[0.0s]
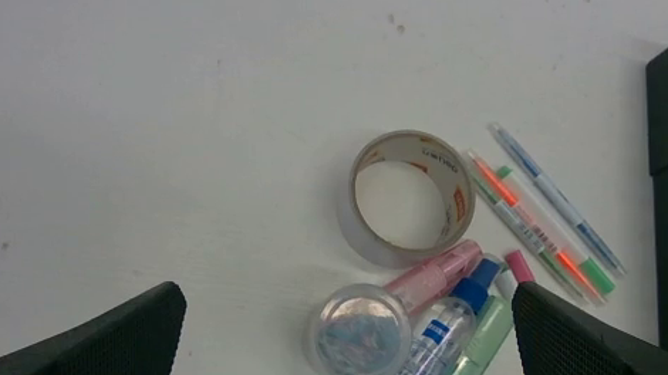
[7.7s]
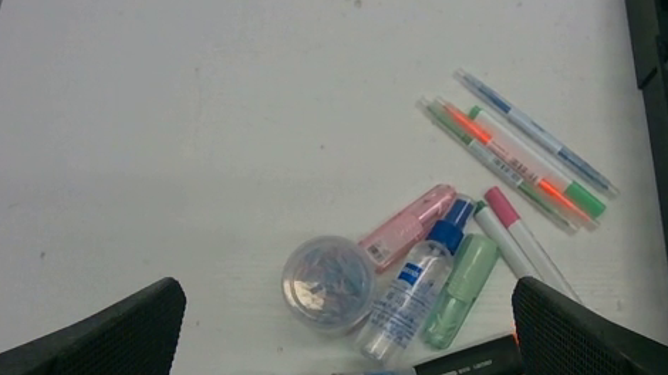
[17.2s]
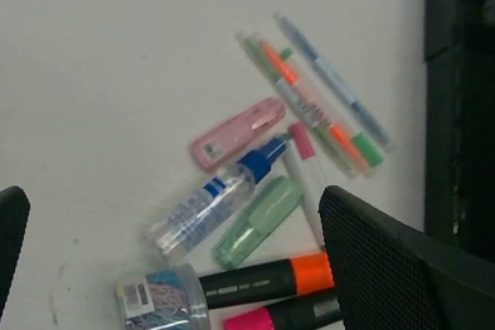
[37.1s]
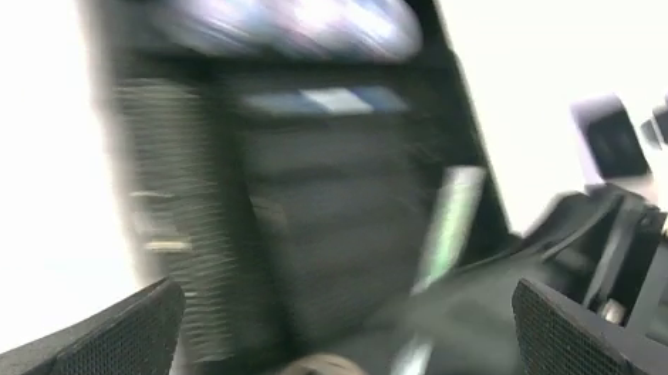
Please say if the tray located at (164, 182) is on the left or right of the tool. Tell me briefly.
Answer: Easy: left.
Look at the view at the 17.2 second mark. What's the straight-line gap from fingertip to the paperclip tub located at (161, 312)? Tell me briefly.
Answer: Looks like 17.6cm.
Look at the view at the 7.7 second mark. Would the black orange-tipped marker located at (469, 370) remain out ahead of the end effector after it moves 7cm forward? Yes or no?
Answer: yes
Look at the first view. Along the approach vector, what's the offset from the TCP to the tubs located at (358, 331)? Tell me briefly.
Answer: Close to 8.7cm.
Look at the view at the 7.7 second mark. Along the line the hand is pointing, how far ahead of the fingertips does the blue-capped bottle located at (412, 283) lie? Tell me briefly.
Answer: The blue-capped bottle located at (412, 283): 13.6cm.
